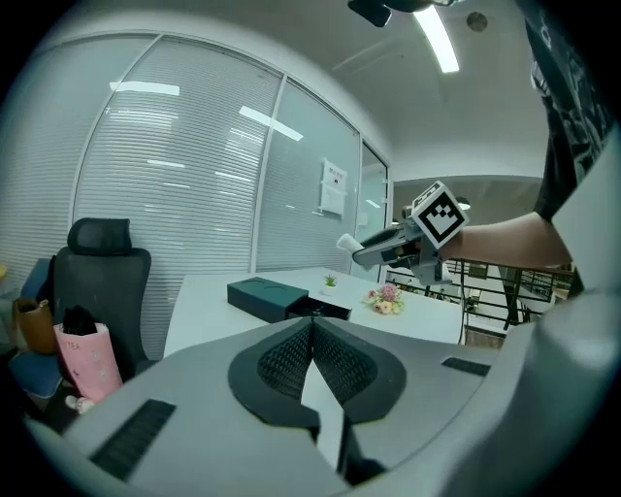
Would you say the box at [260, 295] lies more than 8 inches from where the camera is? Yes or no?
yes

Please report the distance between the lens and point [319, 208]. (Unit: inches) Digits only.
49.2

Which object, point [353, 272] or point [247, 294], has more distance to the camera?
point [353, 272]

